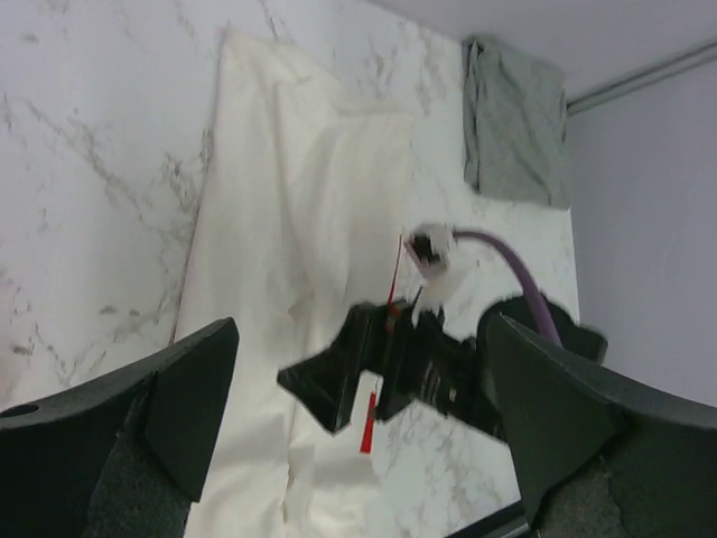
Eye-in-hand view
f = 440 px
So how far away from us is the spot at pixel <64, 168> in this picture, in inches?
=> 14.0 inches
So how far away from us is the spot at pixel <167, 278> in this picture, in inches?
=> 15.6 inches
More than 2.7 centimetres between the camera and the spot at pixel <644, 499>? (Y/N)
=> Y
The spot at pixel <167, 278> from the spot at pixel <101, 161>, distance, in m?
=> 0.113 metres
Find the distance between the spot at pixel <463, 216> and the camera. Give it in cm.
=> 63.9 centimetres
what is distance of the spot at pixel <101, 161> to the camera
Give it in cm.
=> 37.3 centimetres
